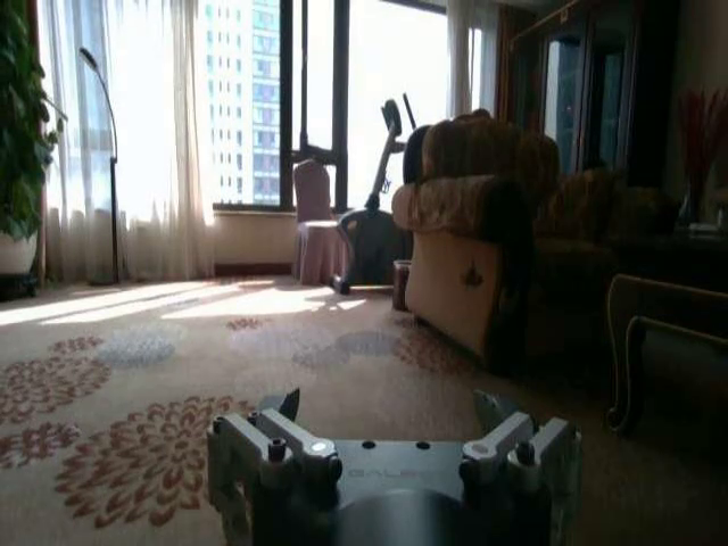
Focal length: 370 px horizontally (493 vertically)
1. i need the depth for the spot at pixel (317, 83)
In feet, please. Roughly is fine. Say it as you would aloud.
thirteen feet
2. Please report how much more distance separates the camera from the spot at pixel (299, 63) than from the spot at pixel (239, 284). In feet, please. Roughly is fine. Say it as you would aloud.
two feet
3. Using depth, how far is the spot at pixel (149, 241) from the spot at pixel (539, 251)? In feet, please. Roughly is fine. Say it as you would aloud.
eleven feet
